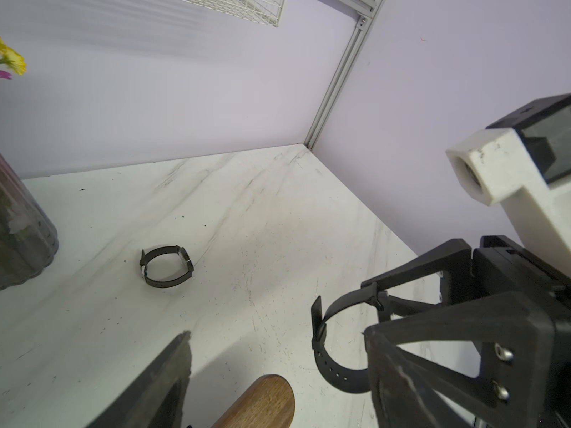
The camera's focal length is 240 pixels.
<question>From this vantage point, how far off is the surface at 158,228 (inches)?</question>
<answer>16.5</answer>
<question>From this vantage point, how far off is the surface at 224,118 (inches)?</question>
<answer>23.0</answer>
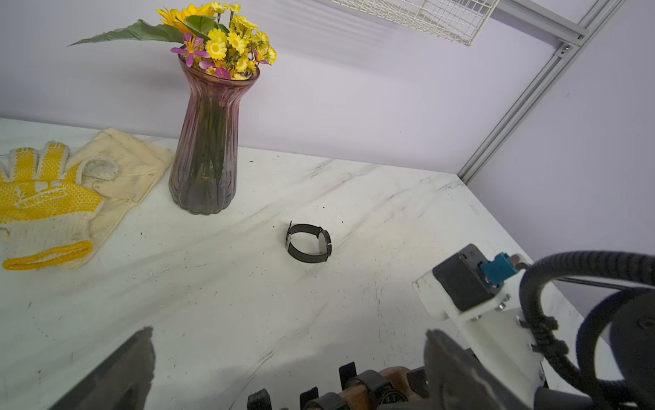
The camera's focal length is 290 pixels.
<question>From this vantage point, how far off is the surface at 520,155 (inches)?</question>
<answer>32.0</answer>
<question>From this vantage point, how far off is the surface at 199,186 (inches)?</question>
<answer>15.7</answer>
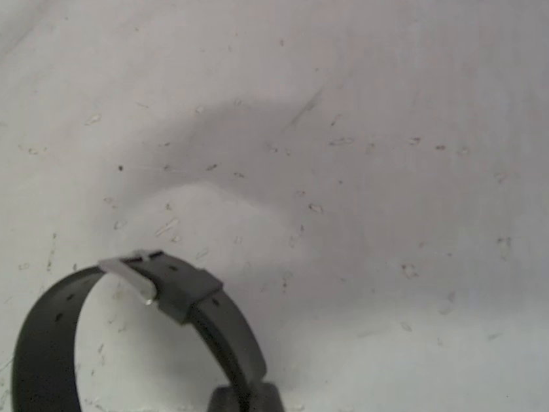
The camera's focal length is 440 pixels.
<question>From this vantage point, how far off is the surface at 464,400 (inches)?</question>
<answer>5.1</answer>
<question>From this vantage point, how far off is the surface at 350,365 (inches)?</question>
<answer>5.2</answer>
